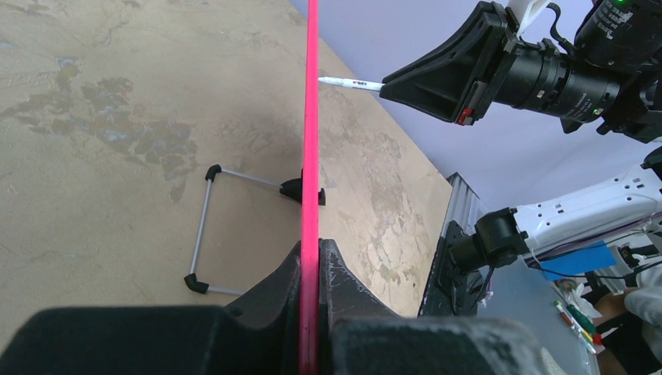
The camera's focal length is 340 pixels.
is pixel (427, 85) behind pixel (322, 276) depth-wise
Yes.
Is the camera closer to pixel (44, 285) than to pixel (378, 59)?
Yes.
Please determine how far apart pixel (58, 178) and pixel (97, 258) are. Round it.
Roughly 8 cm.
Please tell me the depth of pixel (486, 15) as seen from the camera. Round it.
Roughly 28 cm.
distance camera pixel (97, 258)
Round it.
Roughly 30 cm.
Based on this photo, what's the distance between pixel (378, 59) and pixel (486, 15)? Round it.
Roughly 56 cm.
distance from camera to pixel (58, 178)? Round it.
Roughly 31 cm.
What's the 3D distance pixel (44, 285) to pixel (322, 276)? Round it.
Roughly 29 cm.
